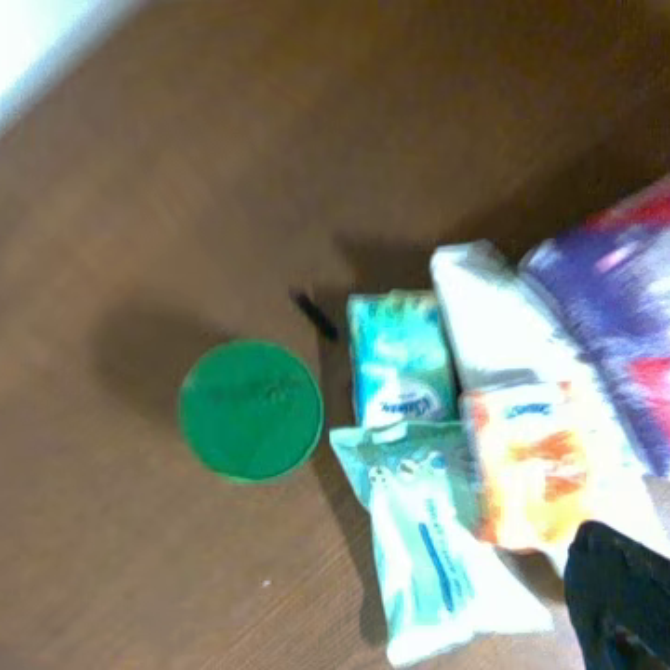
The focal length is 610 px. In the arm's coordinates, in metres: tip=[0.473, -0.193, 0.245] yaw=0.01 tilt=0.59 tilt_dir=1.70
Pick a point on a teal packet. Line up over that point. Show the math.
Teal packet: at (404, 389)
Going straight down, the gripper lands at: (286, 472)
Error right in the picture ≈ 0.061 m
Error up in the picture ≈ 0.039 m
Picture right, in the arm's axes = (cos(yaw), sin(yaw)) = (cos(0.01), sin(0.01)) = (1.000, 0.010)
Picture up, in the arm's axes = (-sin(yaw), cos(yaw)) = (-0.010, 1.000)
Move = error right × picture right + error up × picture up = 0.061 × (1.000, 0.010) + 0.039 × (-0.010, 1.000) = (0.061, 0.040) m
New position = tip + move = (0.473, -0.193) + (0.061, 0.040) = (0.534, -0.153) m
Distance to move = √(0.061² + 0.040²) = 0.073 m
Lined up already (within 0.02 m)? 0.073 ≥ 0.02, so no
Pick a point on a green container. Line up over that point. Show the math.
Green container: at (252, 408)
Going straight down, the gripper lands at: (286, 472)
Error right in the picture ≈ -0.015 m
Error up in the picture ≈ 0.027 m
Picture right, in the arm's axes = (cos(yaw), sin(yaw)) = (cos(0.01), sin(0.01)) = (1.000, 0.010)
Picture up, in the arm's axes = (-sin(yaw), cos(yaw)) = (-0.010, 1.000)
Move = error right × picture right + error up × picture up = -0.015 × (1.000, 0.010) + 0.027 × (-0.010, 1.000) = (-0.015, 0.027) m
New position = tip + move = (0.473, -0.193) + (-0.015, 0.027) = (0.458, -0.166) m
Distance to move = √((-0.015)² + 0.027²) = 0.031 m
Lined up already (within 0.02 m)? 0.031 ≥ 0.02, so no
